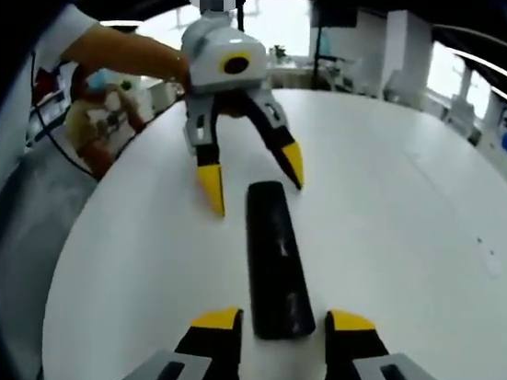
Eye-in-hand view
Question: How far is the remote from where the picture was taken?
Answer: 0.145 m.

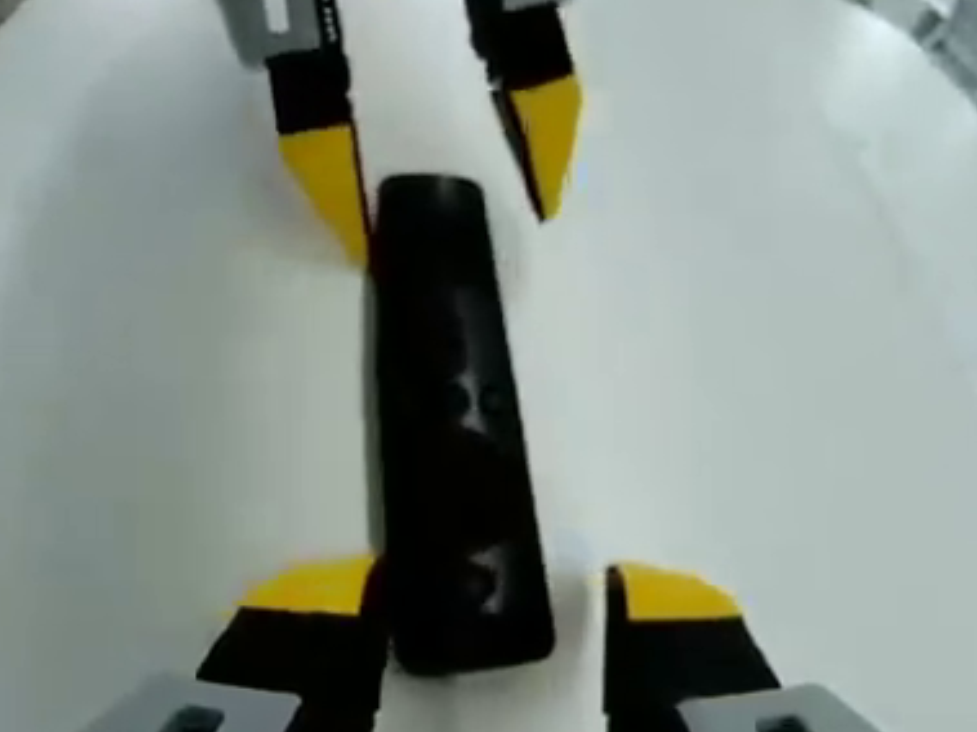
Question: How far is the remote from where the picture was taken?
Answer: 0.136 m.

